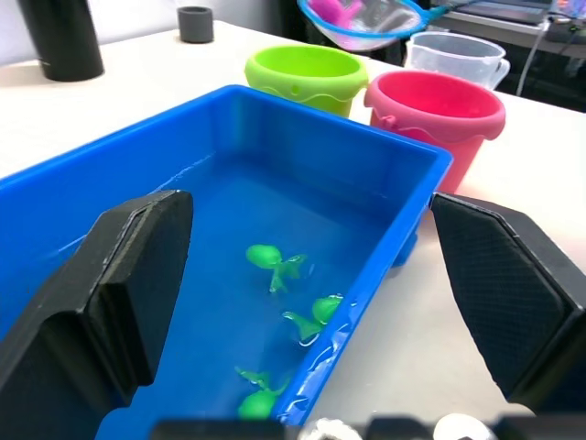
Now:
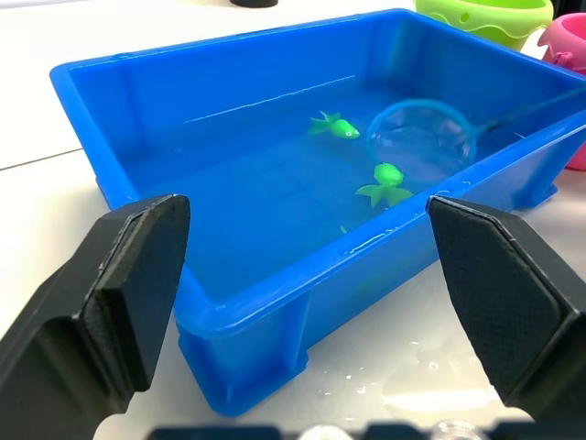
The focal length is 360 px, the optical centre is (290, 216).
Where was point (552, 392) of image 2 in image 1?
on the gripper
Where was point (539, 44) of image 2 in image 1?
[365, 105]
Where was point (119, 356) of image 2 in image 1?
on the gripper
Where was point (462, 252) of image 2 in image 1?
on the gripper
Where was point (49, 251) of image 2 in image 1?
out of view
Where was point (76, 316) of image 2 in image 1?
on the gripper
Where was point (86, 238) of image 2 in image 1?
on the gripper
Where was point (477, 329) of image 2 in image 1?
on the gripper
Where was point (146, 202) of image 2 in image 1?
on the gripper
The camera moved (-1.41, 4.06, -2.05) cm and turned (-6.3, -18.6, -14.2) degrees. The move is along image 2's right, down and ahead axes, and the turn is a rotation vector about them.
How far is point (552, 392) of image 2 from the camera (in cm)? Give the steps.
Match in image 1: it moves with the camera, so can't triangulate
Estimated depth ≈ 6.0 cm
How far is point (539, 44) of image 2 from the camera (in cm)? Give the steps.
Match in image 1: (365, 105)
Lens distortion: too large to triangulate
Estimated depth ≈ 27.7 cm
